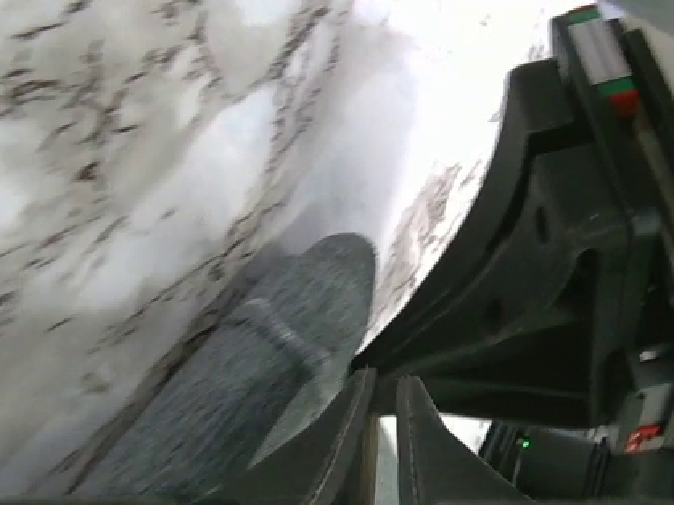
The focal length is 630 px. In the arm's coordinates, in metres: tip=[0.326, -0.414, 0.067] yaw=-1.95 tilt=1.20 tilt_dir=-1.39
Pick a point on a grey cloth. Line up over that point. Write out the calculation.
Grey cloth: pixel (272, 362)
Where the gripper would land: (227, 355)
Gap right in the image ≈ -0.010 m (measured parallel to the ground, though from here the point appears right of the landing spot)
Gap up in the image ≈ 0.007 m
Image right, in the arm's axes = (cos(yaw), sin(yaw)) = (cos(-1.95), sin(-1.95)) = (-0.370, -0.929)
Image up, in the arm's axes = (-sin(yaw), cos(yaw)) = (0.929, -0.370)
Move = gap right × image right + gap up × image up = -0.010 × (-0.370, -0.929) + 0.007 × (0.929, -0.370) = (0.010, 0.007) m
New position = tip + move = (0.326, -0.414) + (0.010, 0.007) = (0.336, -0.407) m
Distance to move = √(0.010² + 0.007²) = 0.012 m
Lined up to begin with (within 0.02 m)? 0.012 < 0.02, so yes
